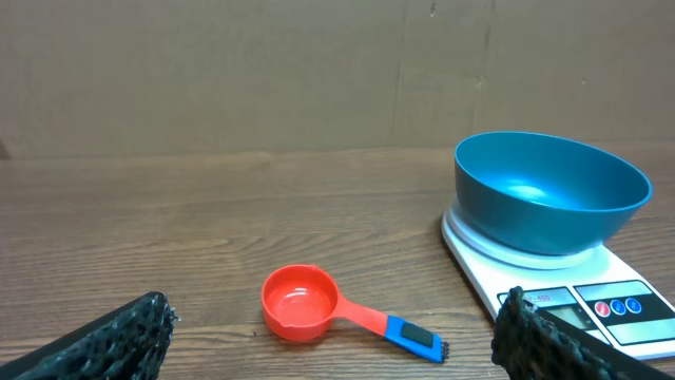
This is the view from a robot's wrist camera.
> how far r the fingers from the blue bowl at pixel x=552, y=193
38.4 cm.
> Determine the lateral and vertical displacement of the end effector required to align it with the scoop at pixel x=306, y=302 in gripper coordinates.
Left by 2.7 cm, down by 14.5 cm.
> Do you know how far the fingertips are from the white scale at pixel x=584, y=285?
30.6 cm.
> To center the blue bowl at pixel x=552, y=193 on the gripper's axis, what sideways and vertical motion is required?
Right by 24.4 cm, down by 10.2 cm.
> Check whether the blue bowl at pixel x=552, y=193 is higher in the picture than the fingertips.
Yes.
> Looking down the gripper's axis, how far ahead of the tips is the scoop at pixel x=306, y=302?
15.3 cm.
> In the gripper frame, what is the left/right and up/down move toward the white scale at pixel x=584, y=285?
Right by 21.9 cm, down by 13.6 cm.
